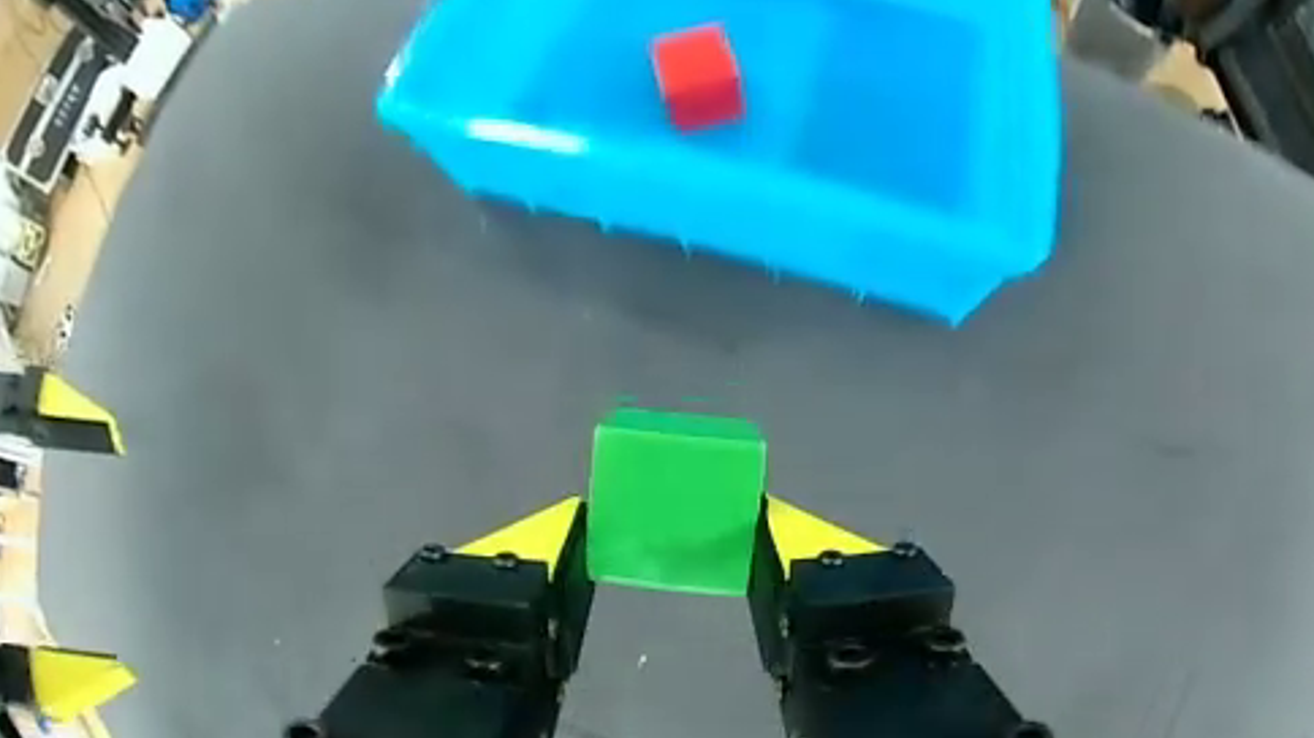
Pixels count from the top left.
the red cube seen at (x=699, y=77) grasp width - 3 centimeters
camera range to the red cube seen at (x=699, y=77) - 21 centimeters
the green cube seen at (x=674, y=500) distance to camera - 10 centimeters
